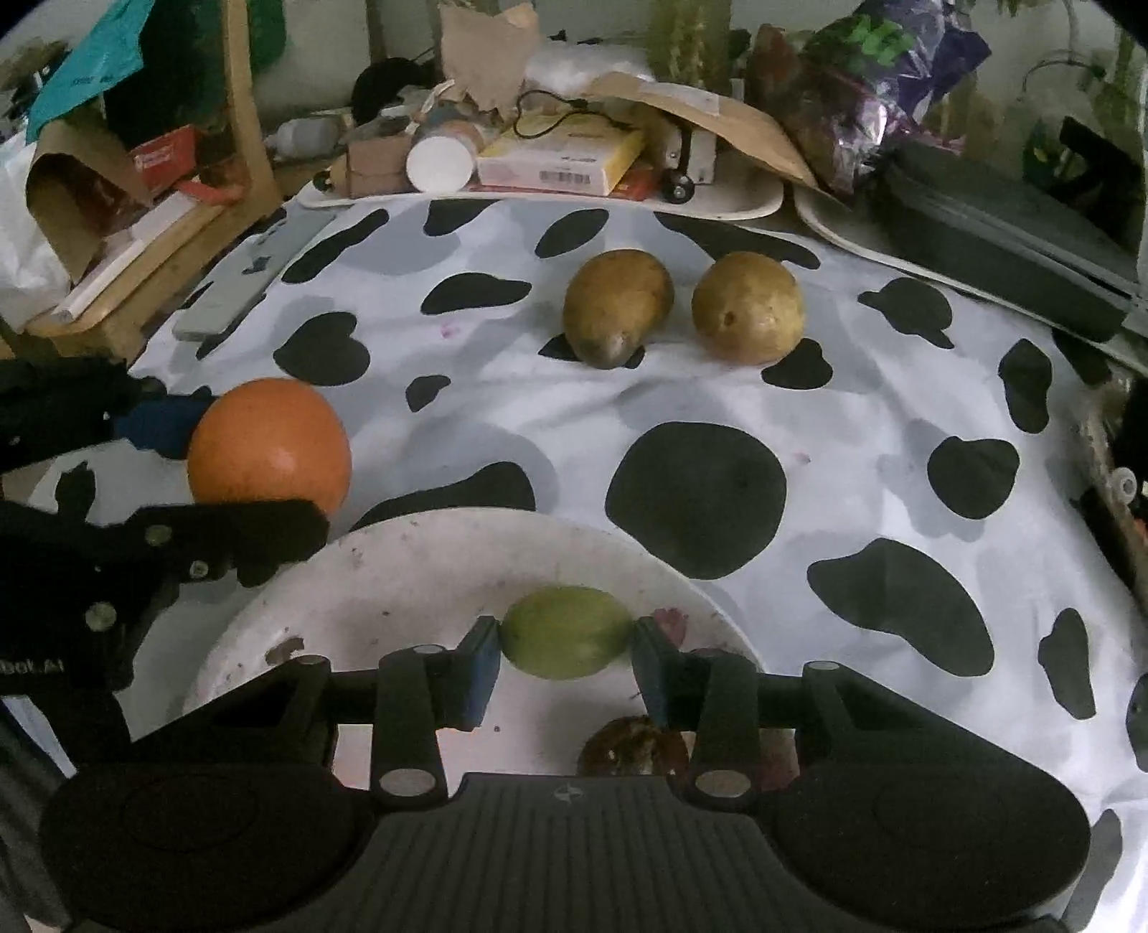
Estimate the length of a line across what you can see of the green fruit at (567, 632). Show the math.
Physical span ≈ 2.6 cm
Edge pixels: (567, 585), (567, 680)
Apparent span = 680 - 585 = 95 px
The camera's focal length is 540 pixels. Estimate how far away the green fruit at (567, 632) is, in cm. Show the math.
Depth = focal length · physical span / apparent span = 540 · 2.6 / 95 = 14.8 cm
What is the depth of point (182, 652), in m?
0.181
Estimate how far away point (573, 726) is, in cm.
16.2
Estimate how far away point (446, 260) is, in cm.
30.5
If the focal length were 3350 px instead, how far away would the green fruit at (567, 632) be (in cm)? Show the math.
Depth = focal length · physical span / apparent span = 3350 · 2.6 / 95 = 91.7 cm
